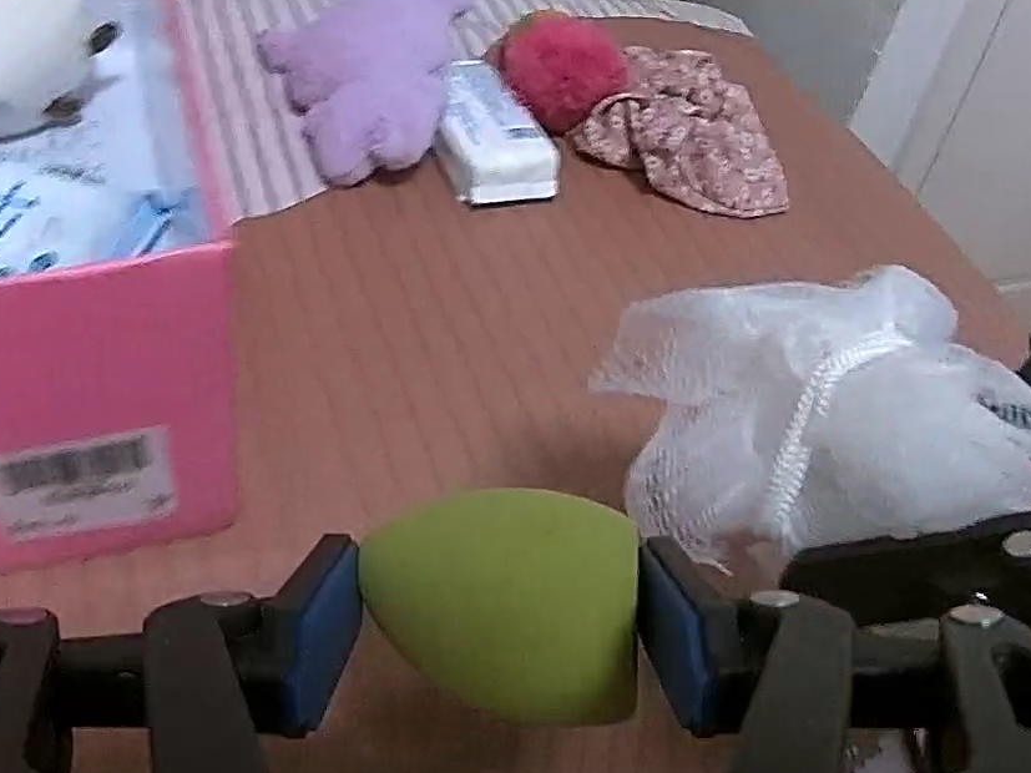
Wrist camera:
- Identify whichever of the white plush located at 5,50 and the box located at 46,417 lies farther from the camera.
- the white plush
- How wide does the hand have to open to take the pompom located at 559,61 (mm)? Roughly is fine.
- approximately 49 mm
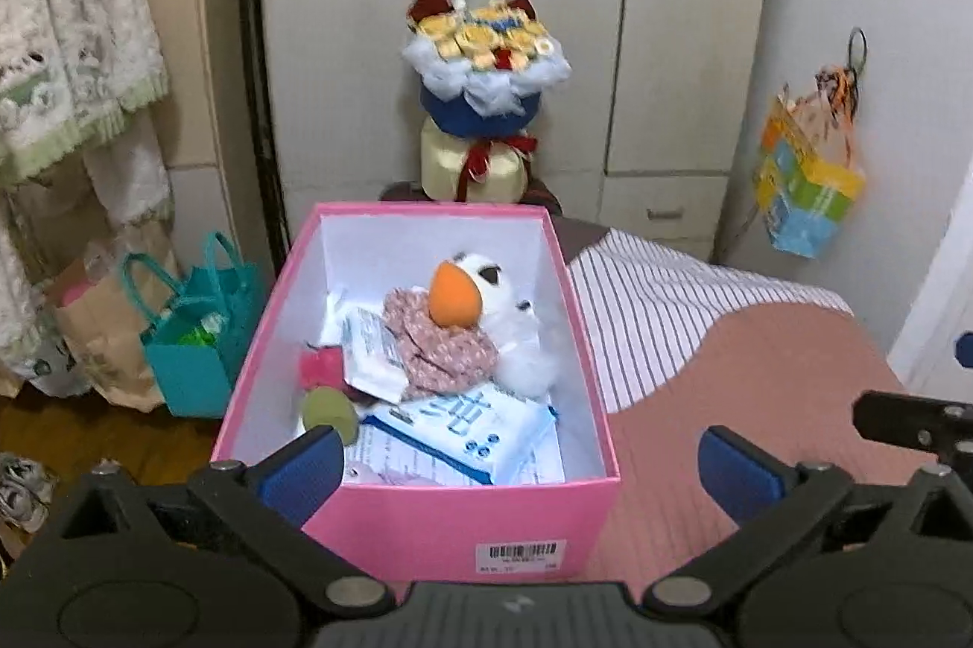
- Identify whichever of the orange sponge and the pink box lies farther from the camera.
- the pink box
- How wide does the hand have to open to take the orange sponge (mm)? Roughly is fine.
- approximately 37 mm
